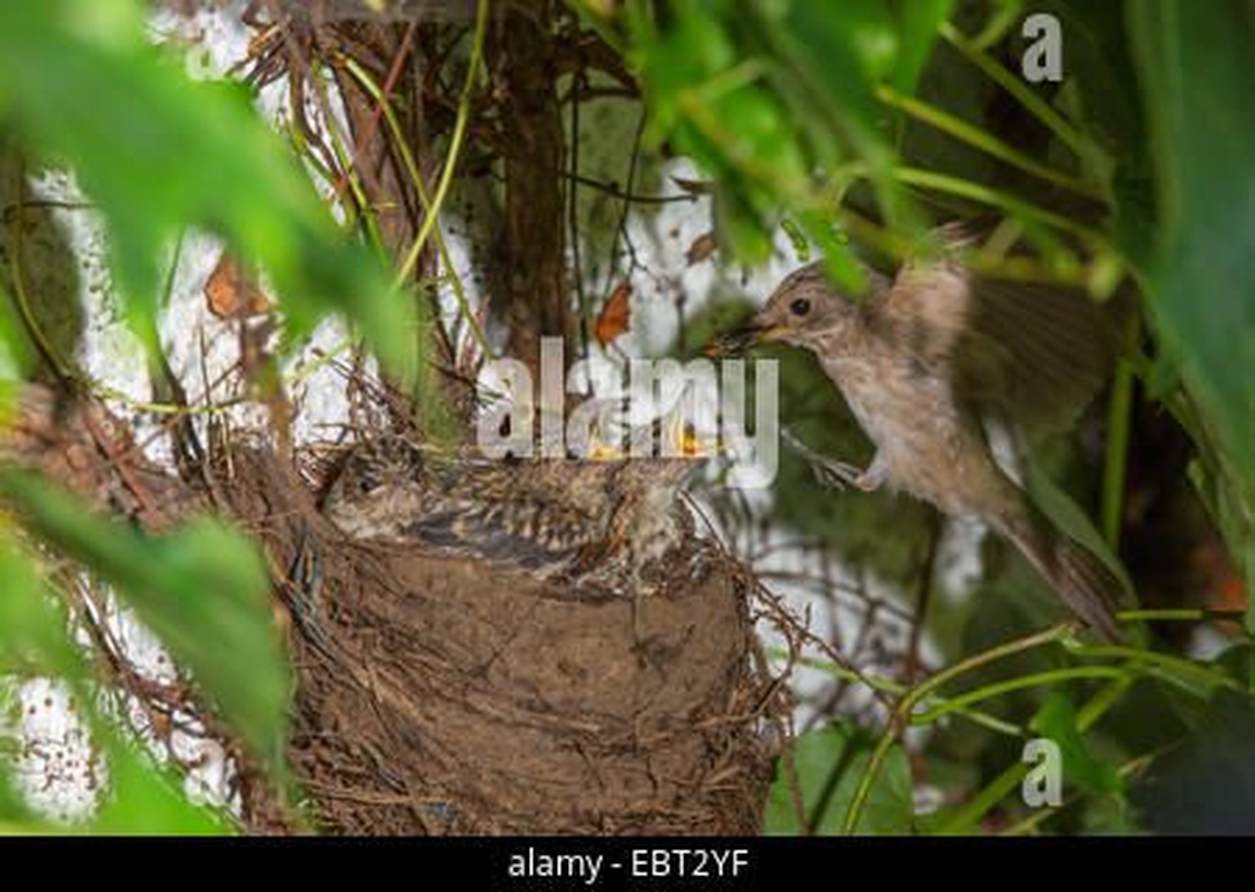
(1) Check: the nest seen at <511, 687> nearer than 0.8 metres to camera? (yes/no)
Solution: yes
(2) camera to the point at <673, 308> distance pls
Give it in meters.
Solution: ~0.529 metres
(3) camera to the point at <475, 391> distance pls
Give it in meters.
Solution: ~0.507 metres
(4) what depth is the point at <101, 324> at
Give it in meters.
Solution: ~0.428 metres
(5) How far is the point at <1050, 299> from me, looking through this camera? Give it in meters.
Solution: ~0.442 metres
(6) I'd like to know the distance between the nest seen at <511, 687> and the point at <475, 391>. Give it in meters.
Solution: ~0.099 metres
